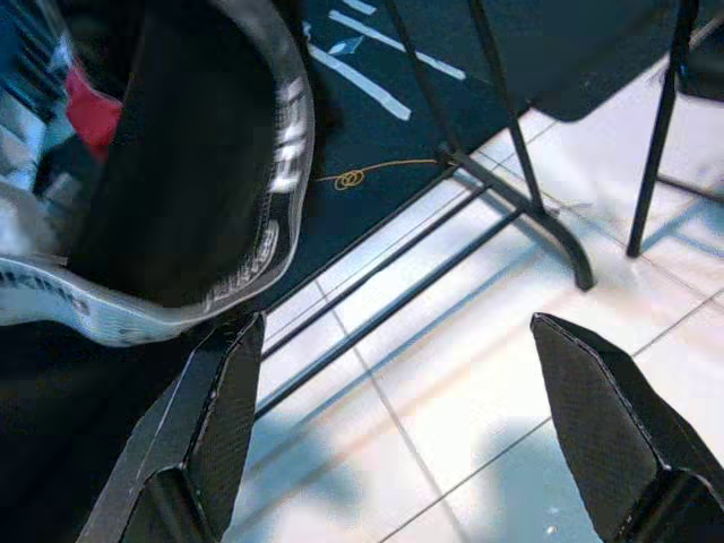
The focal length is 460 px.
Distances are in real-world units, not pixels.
spatial distance the spot at pixel (x=698, y=178) to the spot at pixel (x=669, y=261):
189mm
est. distance the spot at pixel (x=507, y=361) to the spot at pixel (x=457, y=371):
91mm
the spot at pixel (x=456, y=373) camera distance:
842mm
sensor-to-spot at pixel (x=507, y=361) distance:
811mm
estimated depth of the spot at pixel (x=371, y=453):
835mm
